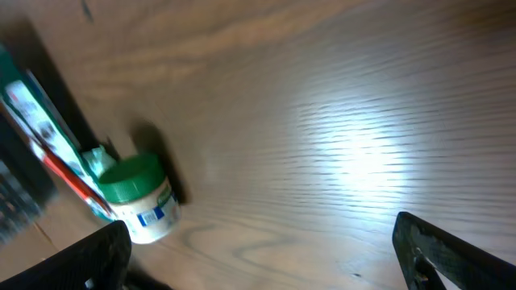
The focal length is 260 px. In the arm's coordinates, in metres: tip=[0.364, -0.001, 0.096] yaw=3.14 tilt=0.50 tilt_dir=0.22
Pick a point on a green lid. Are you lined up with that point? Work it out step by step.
Green lid: at (130, 180)
Where the gripper would land: (332, 123)
Error right in the image ≈ -0.176 m
Error up in the image ≈ -0.085 m
Image right, in the arm's axes = (cos(yaw), sin(yaw)) = (cos(3.14), sin(3.14)) = (-1.000, 0.002)
Image up, in the arm's axes = (-sin(yaw), cos(yaw)) = (-0.002, -1.000)
Move = error right × image right + error up × image up = -0.176 × (-1.000, 0.002) + (-0.085) × (-0.002, -1.000) = (0.176, 0.085) m
New position = tip + move = (0.364, -0.001) + (0.176, 0.085) = (0.540, 0.084) m
Length of the move = √(0.176² + 0.085²) = 0.195 m
Lined up (within 0.02 m)? 0.195 ≥ 0.02, so no
